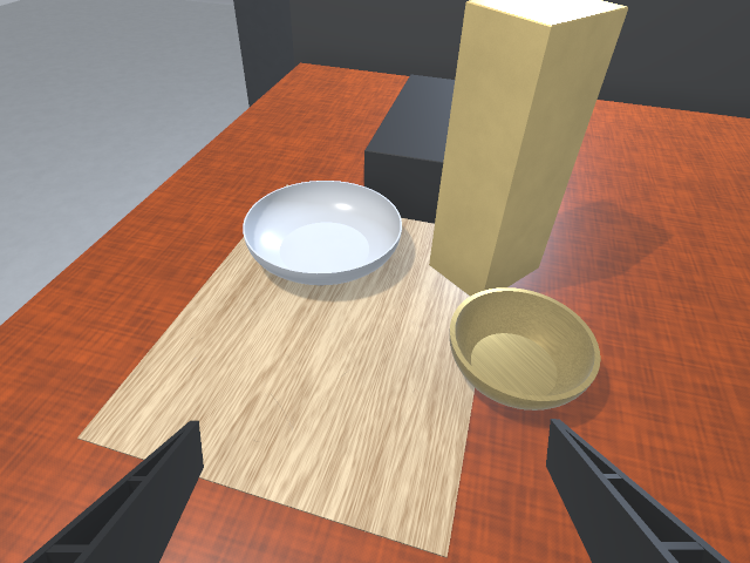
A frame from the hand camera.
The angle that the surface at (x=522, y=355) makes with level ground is 0 deg.
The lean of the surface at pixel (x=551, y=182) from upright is 0 deg.
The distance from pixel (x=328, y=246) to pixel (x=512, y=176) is 0.20 m.
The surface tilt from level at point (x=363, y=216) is 33 deg.
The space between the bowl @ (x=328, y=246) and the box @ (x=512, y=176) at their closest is 0.03 m.
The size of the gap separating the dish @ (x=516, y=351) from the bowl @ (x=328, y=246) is 0.08 m.
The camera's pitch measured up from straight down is 48 deg.
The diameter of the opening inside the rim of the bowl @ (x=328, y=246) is 0.15 m.
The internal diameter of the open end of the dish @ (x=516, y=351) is 0.10 m.
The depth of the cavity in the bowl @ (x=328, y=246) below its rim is 0.03 m.
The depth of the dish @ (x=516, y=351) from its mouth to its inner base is 0.03 m.
